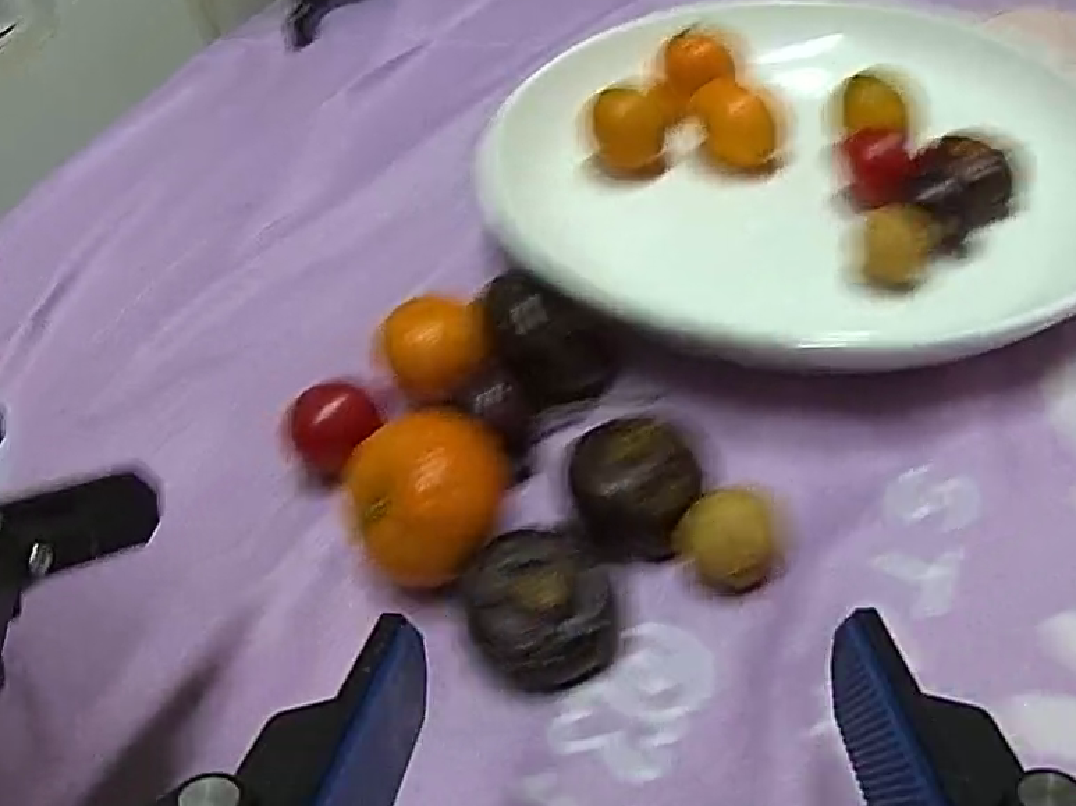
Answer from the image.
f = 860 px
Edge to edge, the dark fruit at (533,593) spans 0.036 m.
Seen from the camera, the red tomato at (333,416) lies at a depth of 0.243 m.
